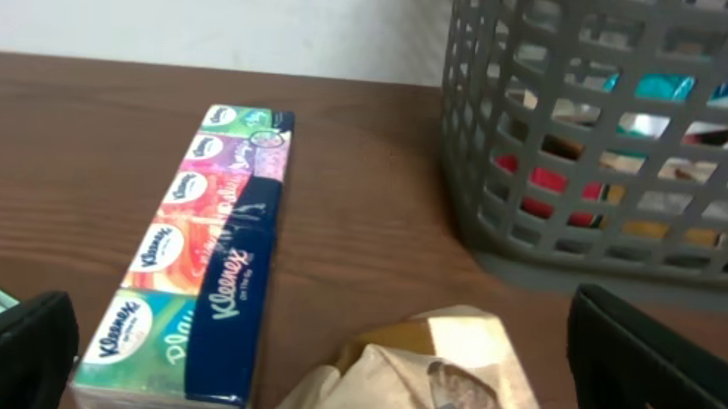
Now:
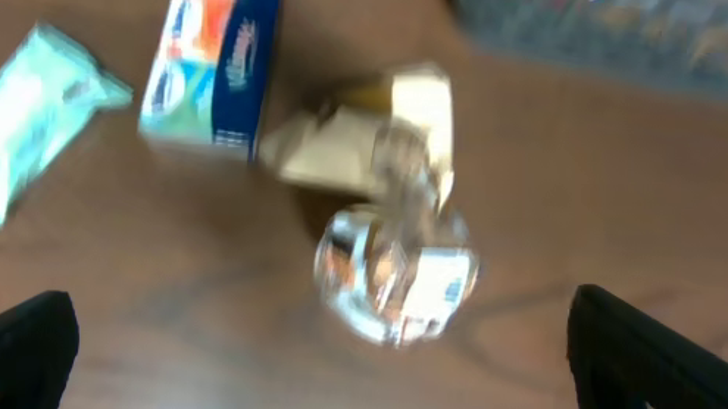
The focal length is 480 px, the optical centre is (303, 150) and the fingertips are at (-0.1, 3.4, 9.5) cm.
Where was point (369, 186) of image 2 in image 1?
out of view
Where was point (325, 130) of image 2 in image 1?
[353, 373]
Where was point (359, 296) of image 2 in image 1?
out of view
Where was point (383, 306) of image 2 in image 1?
out of view
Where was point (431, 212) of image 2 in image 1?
out of view
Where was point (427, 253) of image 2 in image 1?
out of view
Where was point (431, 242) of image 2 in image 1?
out of view
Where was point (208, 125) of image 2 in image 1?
[180, 370]
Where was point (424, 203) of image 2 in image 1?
out of view
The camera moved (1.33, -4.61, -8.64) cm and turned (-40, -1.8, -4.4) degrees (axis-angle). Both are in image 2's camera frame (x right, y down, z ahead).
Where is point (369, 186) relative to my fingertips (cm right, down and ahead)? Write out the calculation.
In image 1: out of view, so can't triangulate
Estimated depth ≈ 30.9 cm
Right of the camera = (x - centre x) × depth / focal length = (369 - 303) × 30.9 / 480 = 4.2 cm
Down from the camera = (y - centre y) × depth / focal length = (186 - 150) × 30.9 / 480 = 2.3 cm
From the fingertips = (right, down, depth) - fingertips = (4.2, 2.3, 30.9) - (-0.1, 3.4, 9.5) = (4.3, -1.1, 21.4) cm
If I closed now, would that point be between the fingertips? no
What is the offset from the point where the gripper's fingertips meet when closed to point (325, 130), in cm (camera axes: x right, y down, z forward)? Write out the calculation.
In image 1: (353, 373)
Lens distortion: small
Without the rotation = (353, 373) rotated by (40, 1.8, 4.4) degrees = (362, 25)
Disparity in y = 25 - 130 = -105 px
Pixels from centre = 25 - 150 = -125 px
Depth = (focal length × move down - pixels from centre × move ahead) / disparity = (480 × (-4.61) - (-125) × (-8.64)) / (-105) = (-2212.8 - 1080) / (-105) = -3292.8 / (-105) = 31.4 cm
Right of the camera = (x - centre x) × depth / focal length = (325 - 303) × 31.4 / 480 = 1.4 cm
Down from the camera = (y - centre y) × depth / focal length = (130 - 150) × 31.4 / 480 = -1.3 cm
From the fingertips = (right, down, depth) - fingertips = (1.4, -1.3, 31.4) - (-0.1, 3.4, 9.5) = (1.5, -4.7, 21.9) cm
If I closed now, would that point be between the fingertips? no
